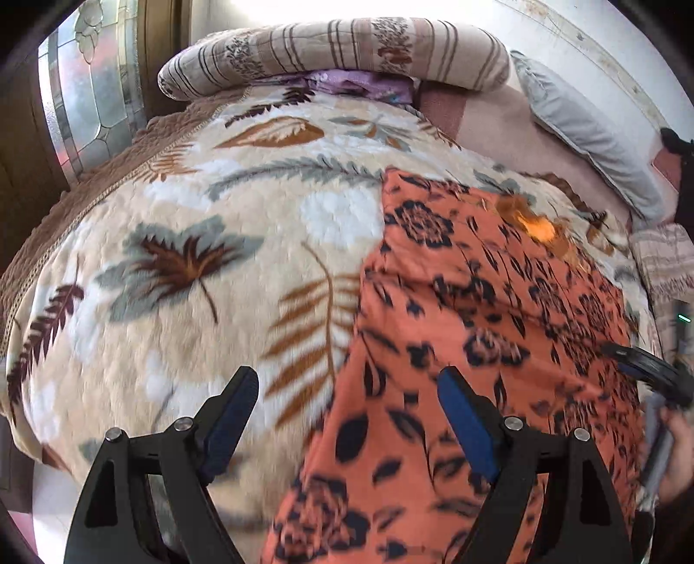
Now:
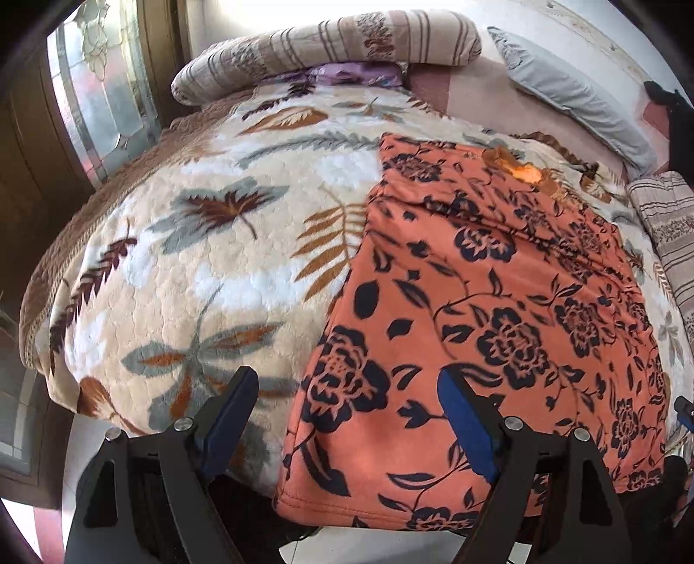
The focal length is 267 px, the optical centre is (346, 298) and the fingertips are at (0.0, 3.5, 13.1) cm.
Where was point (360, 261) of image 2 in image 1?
[347, 381]
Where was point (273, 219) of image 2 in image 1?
[240, 292]
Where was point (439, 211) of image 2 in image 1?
[447, 293]
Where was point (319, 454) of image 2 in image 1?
out of view
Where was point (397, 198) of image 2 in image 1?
[400, 276]
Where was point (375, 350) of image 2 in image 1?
[356, 496]
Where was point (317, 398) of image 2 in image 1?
[291, 545]
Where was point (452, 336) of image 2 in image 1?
[443, 471]
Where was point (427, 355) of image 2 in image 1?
[415, 495]
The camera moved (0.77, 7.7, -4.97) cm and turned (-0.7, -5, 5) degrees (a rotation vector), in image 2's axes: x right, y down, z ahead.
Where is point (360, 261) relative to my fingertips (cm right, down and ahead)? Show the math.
Match in image 1: (347, 381)
Lens distortion: small
With the camera's turn undone = (347, 381) rotated by (0.7, 5, -5) degrees = (377, 376)
Shift in y = 376 − 261 = 115 px
Pixels from centre = 376 − 298 = 78 px
Depth = (focal length × move down − pixels from centre × move ahead) ÷ shift = (267 × 7.7 − 78 × (-4.97)) ÷ 115 = (2055.9 − (-387.66)) ÷ 115 = 2443.56 ÷ 115 = 21.2 cm
Right of the camera = (x − centre x) × depth ÷ focal length = (360 − 346) × 21.2 ÷ 267 = 1.1 cm
Down from the camera = (y − centre y) × depth ÷ focal length = (261 − 298) × 21.2 ÷ 267 = -2.9 cm
From the fingertips = (right, down, depth) − fingertips = (1.1, -2.9, 21.2) − (0.0, 3.5, 13.1) = (1.1, -6.4, 8.1) cm
If I closed now, would that point be between the fingertips? no
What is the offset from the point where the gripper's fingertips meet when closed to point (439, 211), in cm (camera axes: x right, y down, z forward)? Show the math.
Match in image 1: (447, 293)
Lens distortion: too large to triangulate
Depth by eye ≈ 24.8 cm
Right of the camera ≈ 9.4 cm
Down from the camera ≈ -8.8 cm
From the fingertips = (right, down, depth) − fingertips = (9.4, -8.8, 24.8) − (0.0, 3.5, 13.1) = (9.4, -12.3, 11.7) cm
If I closed now, would that point be between the fingertips? no
